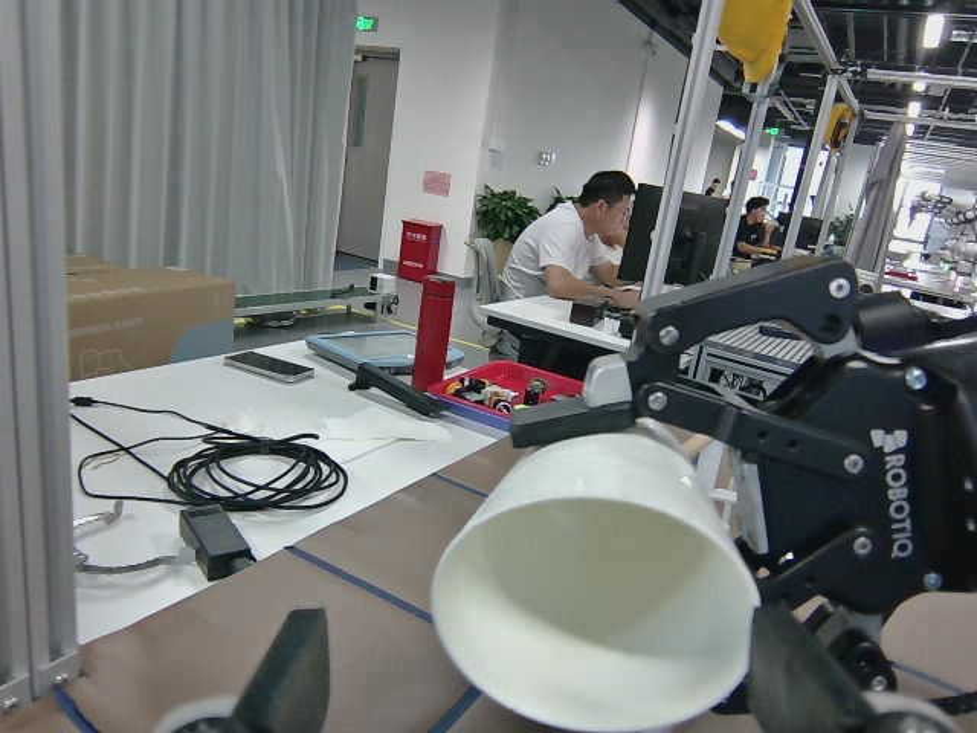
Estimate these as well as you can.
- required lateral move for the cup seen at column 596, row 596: right
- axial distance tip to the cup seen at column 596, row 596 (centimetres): 3.9
